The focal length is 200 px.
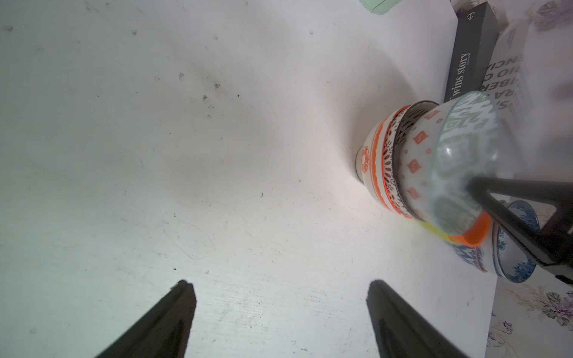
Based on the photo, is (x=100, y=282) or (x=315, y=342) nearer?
(x=100, y=282)

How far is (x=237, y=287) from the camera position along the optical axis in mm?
183

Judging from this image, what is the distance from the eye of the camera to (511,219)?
172 millimetres

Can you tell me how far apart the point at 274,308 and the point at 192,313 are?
0.424ft

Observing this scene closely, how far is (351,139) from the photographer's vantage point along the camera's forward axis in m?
0.25

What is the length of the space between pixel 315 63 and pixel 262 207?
158 millimetres

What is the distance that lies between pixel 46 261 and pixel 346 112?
0.28 metres

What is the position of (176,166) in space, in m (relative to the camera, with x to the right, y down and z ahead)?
(-0.084, -0.007, 0.158)

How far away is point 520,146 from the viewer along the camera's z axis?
0.33m

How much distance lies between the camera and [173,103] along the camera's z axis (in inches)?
6.13

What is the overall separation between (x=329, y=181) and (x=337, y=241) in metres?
0.07

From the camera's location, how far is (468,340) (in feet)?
1.48

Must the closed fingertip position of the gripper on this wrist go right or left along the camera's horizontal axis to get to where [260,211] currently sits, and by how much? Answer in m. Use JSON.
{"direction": "left", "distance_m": 0.021}

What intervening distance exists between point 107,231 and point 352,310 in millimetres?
273

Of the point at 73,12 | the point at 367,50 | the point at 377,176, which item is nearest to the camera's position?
the point at 73,12

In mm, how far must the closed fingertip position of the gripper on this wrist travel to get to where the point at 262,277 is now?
110

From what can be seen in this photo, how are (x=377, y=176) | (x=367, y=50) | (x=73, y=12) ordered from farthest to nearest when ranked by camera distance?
(x=367, y=50), (x=377, y=176), (x=73, y=12)

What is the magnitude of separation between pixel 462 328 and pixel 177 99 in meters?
0.66

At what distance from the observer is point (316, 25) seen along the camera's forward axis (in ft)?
0.73

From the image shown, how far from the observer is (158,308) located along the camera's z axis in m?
0.07

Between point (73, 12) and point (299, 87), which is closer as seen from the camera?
point (73, 12)

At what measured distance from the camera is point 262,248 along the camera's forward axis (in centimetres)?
19.5

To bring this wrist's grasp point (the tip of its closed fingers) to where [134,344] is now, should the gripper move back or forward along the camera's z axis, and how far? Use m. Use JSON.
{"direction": "back", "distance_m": 0.035}

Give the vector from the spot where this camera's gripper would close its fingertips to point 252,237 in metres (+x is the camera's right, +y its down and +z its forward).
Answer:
(-0.029, 0.004, 0.094)

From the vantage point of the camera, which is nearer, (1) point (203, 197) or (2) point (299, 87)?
(1) point (203, 197)

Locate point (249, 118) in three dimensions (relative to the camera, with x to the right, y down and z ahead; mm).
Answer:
(-31, -50, 186)

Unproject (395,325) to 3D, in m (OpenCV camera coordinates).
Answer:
(0.042, 0.052, 0.075)
